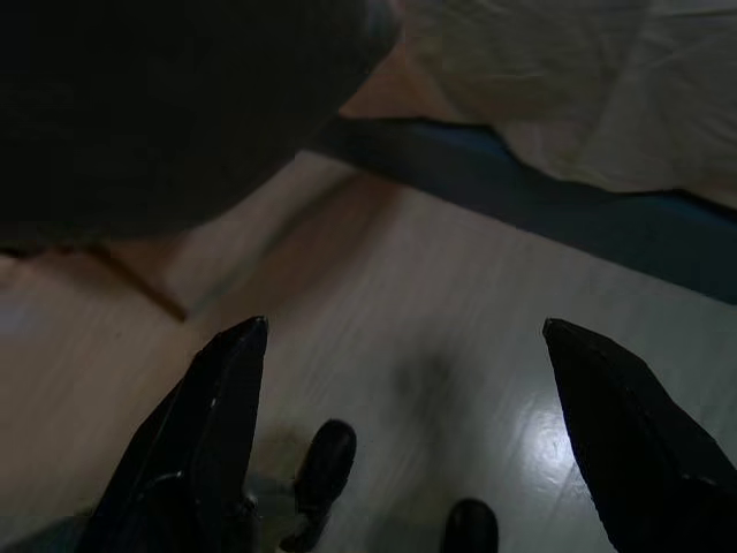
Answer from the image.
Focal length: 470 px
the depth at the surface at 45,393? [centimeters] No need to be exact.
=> About 84 cm
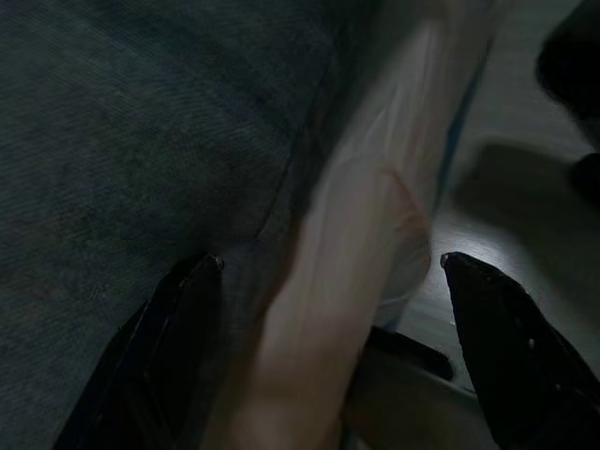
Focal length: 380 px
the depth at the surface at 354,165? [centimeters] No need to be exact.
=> About 19 cm
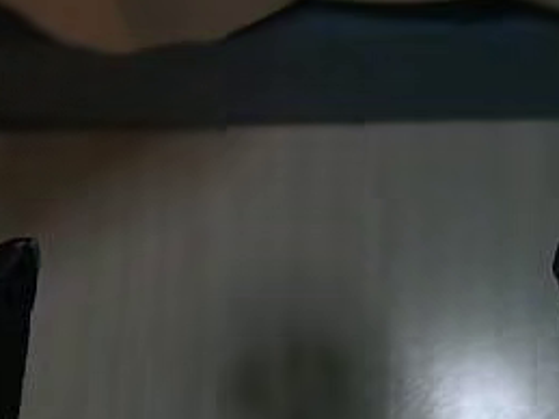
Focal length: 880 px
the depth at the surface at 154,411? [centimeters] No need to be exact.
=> About 67 cm
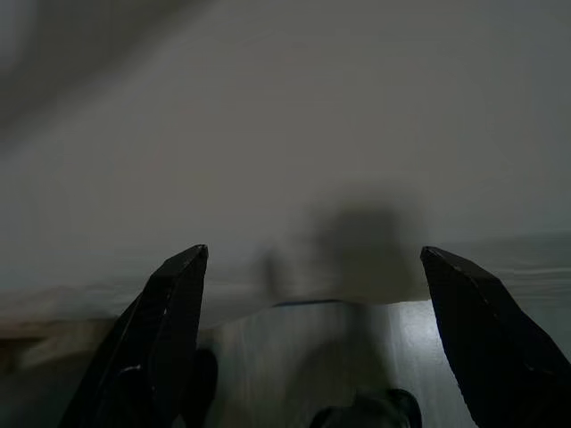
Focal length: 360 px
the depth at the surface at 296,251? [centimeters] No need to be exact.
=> About 20 cm
